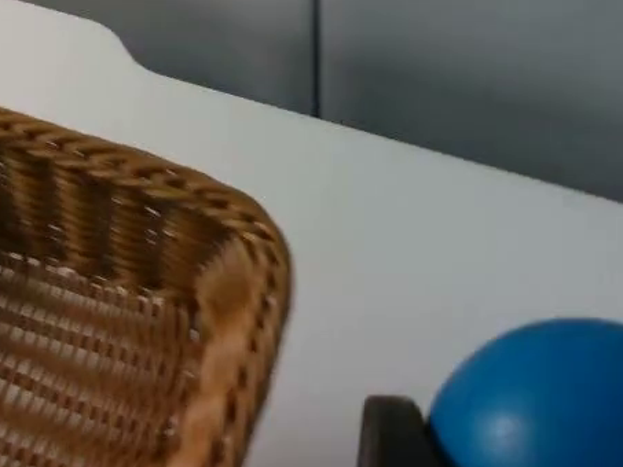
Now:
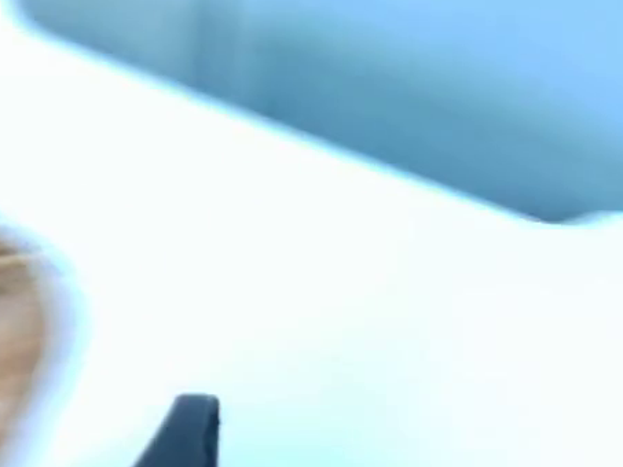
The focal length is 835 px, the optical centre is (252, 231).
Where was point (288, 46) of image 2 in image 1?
[371, 68]
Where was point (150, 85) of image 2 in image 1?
[251, 112]
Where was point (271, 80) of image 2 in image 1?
[355, 101]
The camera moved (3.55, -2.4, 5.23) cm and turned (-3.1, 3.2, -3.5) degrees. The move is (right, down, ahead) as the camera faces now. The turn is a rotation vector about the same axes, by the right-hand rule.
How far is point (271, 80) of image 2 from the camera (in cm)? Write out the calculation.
Same point in image 1: (355, 101)
Lens distortion: small
With the camera's turn undone = (355, 101) rotated by (3.1, -3.2, 3.5) degrees = (318, 60)
Disparity in x = 318 − 271 = 47 px
Pixels from centre = 318 − 252 = 66 px
Depth = (focal length × move right − pixels from centre × move ahead) / disparity = (835 × 3.55 − 66 × 5.23) / 47 = (2964.25 − 345.18) / 47 = 2619.07 / 47 = 55.7 cm
